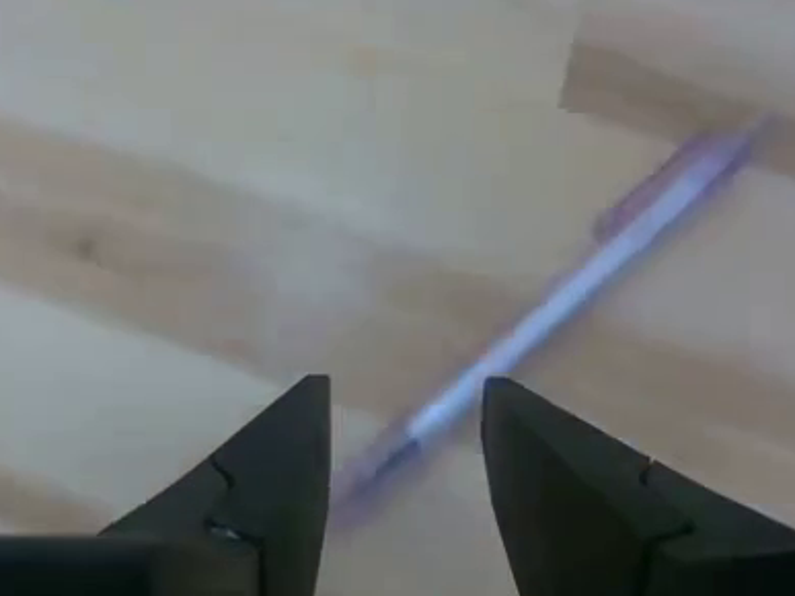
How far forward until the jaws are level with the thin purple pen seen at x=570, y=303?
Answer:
Still 0.043 m.
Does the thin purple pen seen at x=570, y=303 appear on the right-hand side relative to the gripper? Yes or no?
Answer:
Yes
